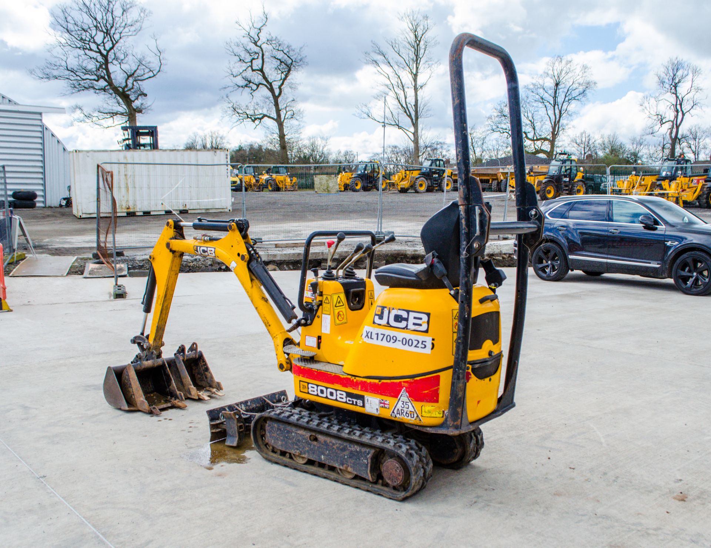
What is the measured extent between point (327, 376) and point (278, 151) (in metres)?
46.0

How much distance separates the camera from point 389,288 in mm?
3586

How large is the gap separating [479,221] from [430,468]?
1.42 m

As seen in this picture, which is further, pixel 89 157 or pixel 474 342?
pixel 89 157

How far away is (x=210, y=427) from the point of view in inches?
169

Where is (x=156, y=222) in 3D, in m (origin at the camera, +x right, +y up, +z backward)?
(-5.99, 1.55, -18.88)

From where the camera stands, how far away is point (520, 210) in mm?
3434

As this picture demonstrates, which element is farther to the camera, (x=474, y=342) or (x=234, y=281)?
(x=234, y=281)

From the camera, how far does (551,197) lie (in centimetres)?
3188

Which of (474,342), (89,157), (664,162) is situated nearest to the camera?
(474,342)

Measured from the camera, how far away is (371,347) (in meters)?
3.58

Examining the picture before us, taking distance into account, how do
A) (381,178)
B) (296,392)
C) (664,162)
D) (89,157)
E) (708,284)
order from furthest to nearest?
1. (664,162)
2. (89,157)
3. (381,178)
4. (708,284)
5. (296,392)

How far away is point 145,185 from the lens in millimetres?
22500

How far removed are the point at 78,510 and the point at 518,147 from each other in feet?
10.2

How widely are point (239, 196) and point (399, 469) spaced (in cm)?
2707

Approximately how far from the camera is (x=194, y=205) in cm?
2256

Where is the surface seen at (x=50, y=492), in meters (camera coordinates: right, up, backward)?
(-1.73, -1.24, -3.55)

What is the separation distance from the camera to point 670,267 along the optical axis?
10625 millimetres

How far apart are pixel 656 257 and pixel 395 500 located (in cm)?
891

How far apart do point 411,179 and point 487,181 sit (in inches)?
416

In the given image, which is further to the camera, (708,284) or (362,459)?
(708,284)

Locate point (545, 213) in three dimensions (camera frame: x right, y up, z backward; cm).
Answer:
(376, 121, -1242)

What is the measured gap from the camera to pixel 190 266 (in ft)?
41.1
